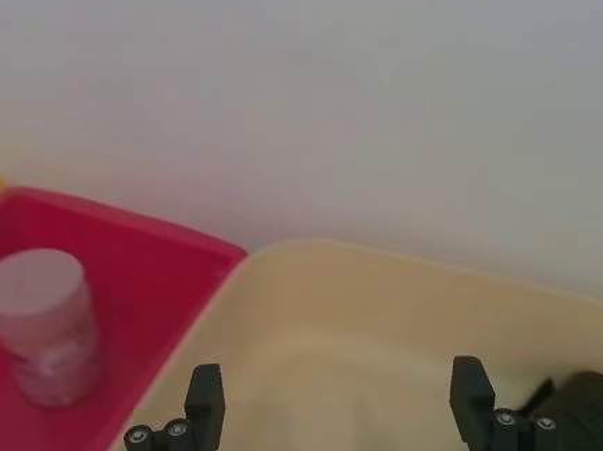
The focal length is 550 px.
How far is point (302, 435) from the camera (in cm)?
30.4
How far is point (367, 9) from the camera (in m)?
0.301
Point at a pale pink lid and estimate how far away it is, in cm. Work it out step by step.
Pixel: (31, 292)
Endpoints: (20, 251), (47, 333)
Size in pixels = √((47 - 20)² + (333 - 251)²) = 86 px
Actual size ≈ 4.4 cm
Depth = focal length · actual size / size in pixels = 550 · 4.4 / 86 = 28.1 cm
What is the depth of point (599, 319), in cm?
29.6
